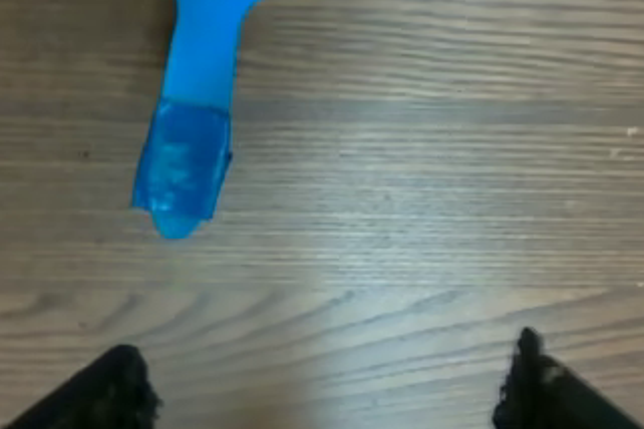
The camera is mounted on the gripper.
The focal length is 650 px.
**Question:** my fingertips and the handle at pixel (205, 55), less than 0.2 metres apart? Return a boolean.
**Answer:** true

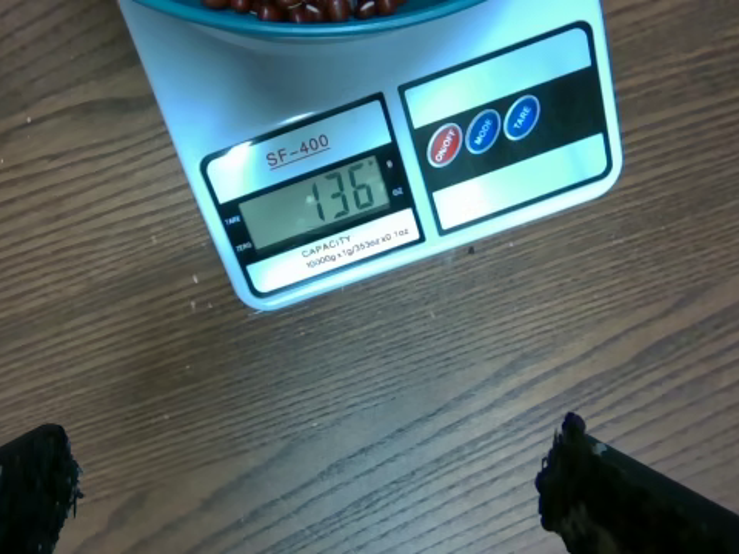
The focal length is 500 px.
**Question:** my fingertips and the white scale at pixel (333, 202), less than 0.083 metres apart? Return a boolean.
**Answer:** false

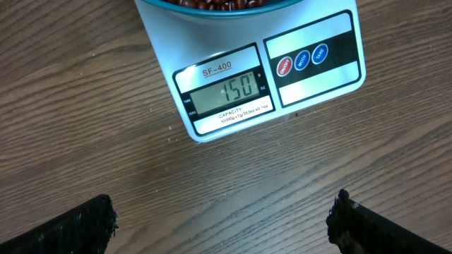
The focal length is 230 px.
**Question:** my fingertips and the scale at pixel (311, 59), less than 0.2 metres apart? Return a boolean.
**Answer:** true

